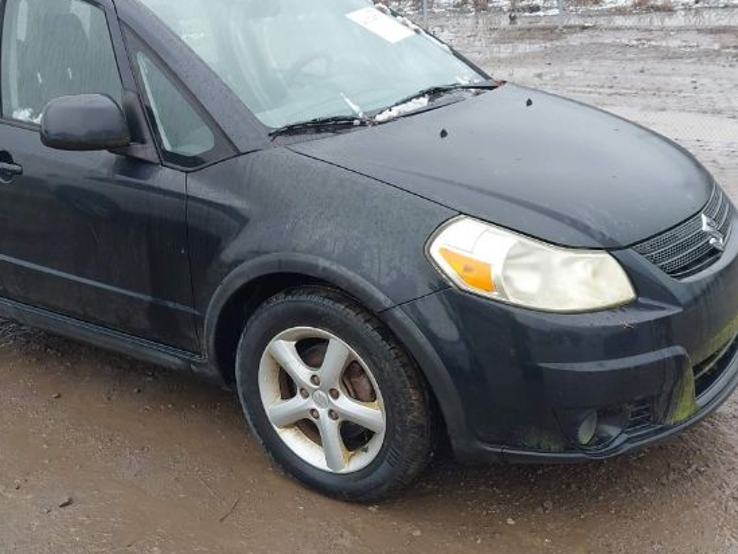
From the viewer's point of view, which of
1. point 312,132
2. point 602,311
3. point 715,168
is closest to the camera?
point 602,311

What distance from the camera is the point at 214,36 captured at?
3373 millimetres

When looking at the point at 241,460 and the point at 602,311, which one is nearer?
the point at 602,311

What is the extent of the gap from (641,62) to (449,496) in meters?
9.40

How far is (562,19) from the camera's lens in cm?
1519

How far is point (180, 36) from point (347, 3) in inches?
40.7

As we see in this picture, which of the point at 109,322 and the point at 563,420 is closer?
the point at 563,420

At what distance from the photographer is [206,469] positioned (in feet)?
10.9

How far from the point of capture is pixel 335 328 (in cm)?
284

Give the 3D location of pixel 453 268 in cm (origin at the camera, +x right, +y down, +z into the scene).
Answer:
(24, -3, 266)

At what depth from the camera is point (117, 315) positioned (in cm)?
347

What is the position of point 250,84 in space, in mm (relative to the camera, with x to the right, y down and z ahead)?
(-433, -705, 3263)

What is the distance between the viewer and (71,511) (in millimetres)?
3100

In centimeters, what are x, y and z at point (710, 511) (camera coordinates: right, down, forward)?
(109, 75, 299)

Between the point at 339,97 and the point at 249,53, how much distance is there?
1.26 ft

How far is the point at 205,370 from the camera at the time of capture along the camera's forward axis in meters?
3.29

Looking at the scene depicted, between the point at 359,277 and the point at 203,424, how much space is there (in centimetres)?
125

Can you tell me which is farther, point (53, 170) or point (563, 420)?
point (53, 170)

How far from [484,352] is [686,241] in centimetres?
78

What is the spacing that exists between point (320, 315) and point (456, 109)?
109 cm

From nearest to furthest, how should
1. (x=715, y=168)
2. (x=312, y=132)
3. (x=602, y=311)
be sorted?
(x=602, y=311) < (x=312, y=132) < (x=715, y=168)

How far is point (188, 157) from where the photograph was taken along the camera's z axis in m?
3.13

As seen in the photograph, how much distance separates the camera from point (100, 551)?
289 cm
